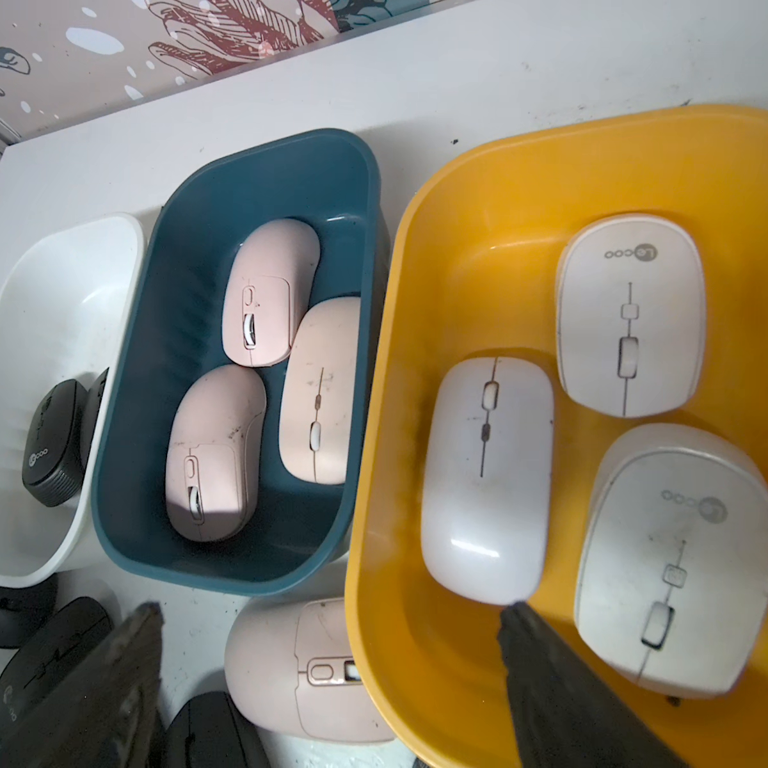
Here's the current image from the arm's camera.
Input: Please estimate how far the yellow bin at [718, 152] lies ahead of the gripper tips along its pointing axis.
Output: 0.138 metres.
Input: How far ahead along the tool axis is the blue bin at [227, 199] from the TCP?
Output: 0.264 metres.
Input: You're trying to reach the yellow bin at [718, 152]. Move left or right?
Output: Right.
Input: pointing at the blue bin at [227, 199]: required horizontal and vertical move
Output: Left 0.077 metres and up 0.058 metres.
